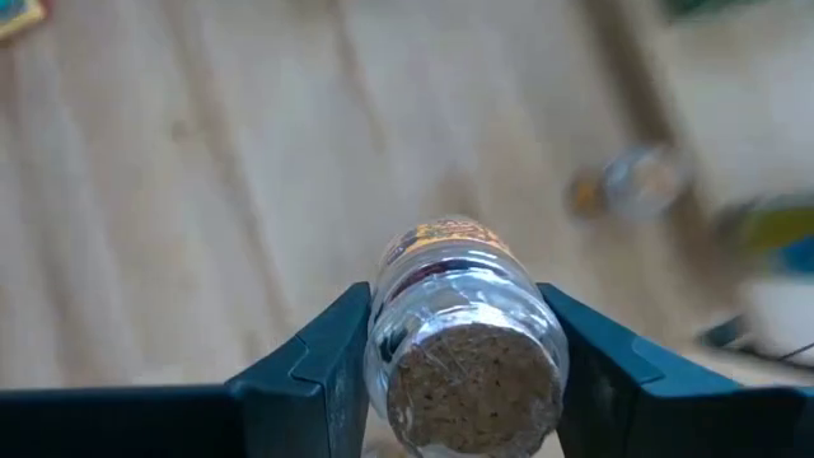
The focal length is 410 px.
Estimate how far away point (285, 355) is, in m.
0.067
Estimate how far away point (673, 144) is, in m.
0.235
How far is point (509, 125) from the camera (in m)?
0.265
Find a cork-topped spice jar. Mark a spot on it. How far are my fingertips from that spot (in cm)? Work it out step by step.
Where the fingertips would meet: pixel (454, 300), depth ≈ 10.9 cm
Cork-topped spice jar: pixel (467, 349), depth ≈ 6.7 cm
Ahead = object depth - fingertip depth = 6.7 - 10.9 = -4.2 cm
Right of the fingertips ≈ -0.2 cm
Down from the fingertips ≈ 0.1 cm
Total distance = sqrt(ahead^2 + right^2 + down^2) = sqrt((-4.2)^2 + (-0.2)^2 + 0.1^2) = 4.2 cm
